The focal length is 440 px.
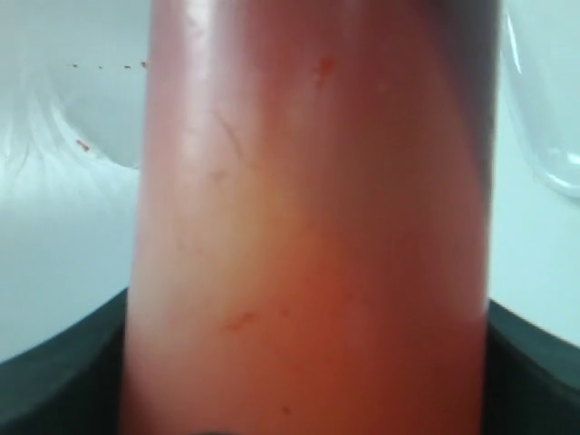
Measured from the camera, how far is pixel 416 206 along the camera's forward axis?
0.073 meters

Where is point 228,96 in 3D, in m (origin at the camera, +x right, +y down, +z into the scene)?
(-0.009, -0.016, 0.071)

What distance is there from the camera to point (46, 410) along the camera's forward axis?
0.211ft

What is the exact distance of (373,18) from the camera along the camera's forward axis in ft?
0.228

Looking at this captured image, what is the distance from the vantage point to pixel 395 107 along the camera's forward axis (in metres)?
0.071

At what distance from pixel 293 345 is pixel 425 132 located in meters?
0.040

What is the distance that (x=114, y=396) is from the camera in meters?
0.084

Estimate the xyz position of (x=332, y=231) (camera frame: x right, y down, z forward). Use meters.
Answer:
(0.007, 0.005, 0.069)

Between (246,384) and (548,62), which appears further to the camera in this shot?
(548,62)

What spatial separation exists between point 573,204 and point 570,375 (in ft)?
0.778

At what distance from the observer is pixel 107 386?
81mm

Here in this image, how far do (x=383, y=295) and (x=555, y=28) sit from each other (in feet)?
0.841

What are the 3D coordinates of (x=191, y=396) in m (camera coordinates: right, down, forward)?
(-0.016, 0.032, 0.072)

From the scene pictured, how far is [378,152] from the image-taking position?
0.070 metres

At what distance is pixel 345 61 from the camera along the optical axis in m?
0.069

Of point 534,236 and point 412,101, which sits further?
point 534,236

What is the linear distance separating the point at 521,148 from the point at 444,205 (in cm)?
25.5

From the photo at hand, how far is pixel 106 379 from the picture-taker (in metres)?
0.080

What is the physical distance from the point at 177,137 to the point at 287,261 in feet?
0.092

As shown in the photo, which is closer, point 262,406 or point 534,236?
point 262,406

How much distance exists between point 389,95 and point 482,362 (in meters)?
0.055
